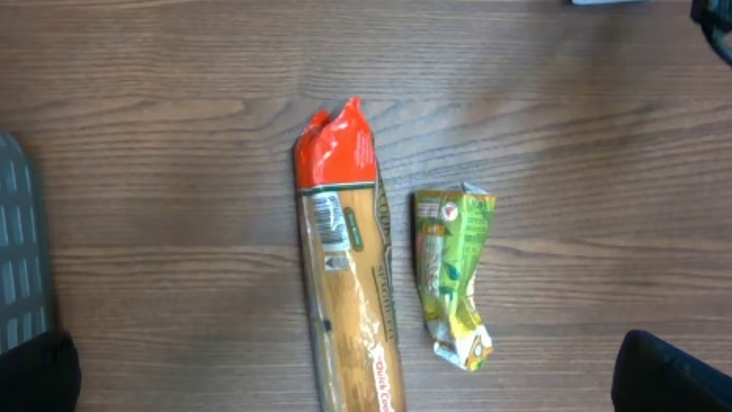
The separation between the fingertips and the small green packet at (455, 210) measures 30 cm.
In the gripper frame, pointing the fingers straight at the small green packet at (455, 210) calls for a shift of 9 cm right and 12 cm down.
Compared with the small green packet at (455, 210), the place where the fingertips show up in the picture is lower.
